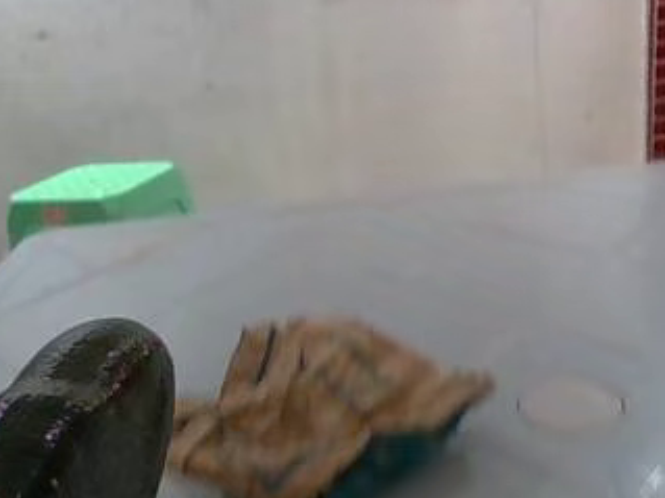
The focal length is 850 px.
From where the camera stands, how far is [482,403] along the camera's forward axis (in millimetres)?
384

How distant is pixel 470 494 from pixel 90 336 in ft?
0.829

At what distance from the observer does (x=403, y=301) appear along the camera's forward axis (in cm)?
50.9

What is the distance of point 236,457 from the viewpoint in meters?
0.312

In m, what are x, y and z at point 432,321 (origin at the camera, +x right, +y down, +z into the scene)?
(0.057, 0.042, 0.477)

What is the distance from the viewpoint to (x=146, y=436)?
0.092 metres

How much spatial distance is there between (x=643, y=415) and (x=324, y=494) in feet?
0.479

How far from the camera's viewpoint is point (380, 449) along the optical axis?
0.324m

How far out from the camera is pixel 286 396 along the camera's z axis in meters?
0.346

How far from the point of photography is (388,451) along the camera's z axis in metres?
0.327

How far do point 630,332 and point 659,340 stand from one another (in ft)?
0.055

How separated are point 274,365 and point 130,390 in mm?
289

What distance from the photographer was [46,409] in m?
0.076

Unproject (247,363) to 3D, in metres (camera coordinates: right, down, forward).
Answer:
(-0.038, 0.052, 0.382)

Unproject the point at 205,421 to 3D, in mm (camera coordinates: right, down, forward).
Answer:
(-49, 67, 326)

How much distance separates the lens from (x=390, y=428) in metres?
0.326
